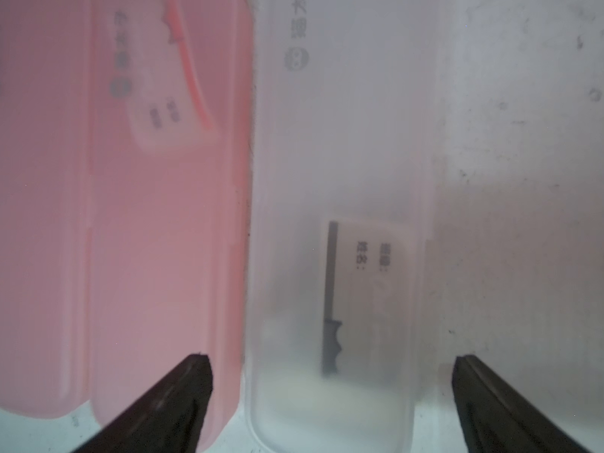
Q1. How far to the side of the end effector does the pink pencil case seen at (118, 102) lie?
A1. 4.6 in to the left.

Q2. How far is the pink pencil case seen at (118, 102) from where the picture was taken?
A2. 5.3 in.

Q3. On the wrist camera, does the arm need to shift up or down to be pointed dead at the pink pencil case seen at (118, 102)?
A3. Up.

